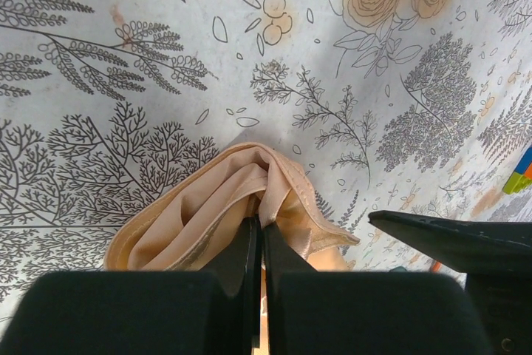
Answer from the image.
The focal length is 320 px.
- How far is the cloth at (404, 92) beyond where the jaws currently end, along the gripper axis? Tell me briefly.
- Roughly 7.5cm ahead of the tips.
- Is the cloth at (404, 92) left or right of the robot hand? Tell me briefly.
- The cloth at (404, 92)? right.
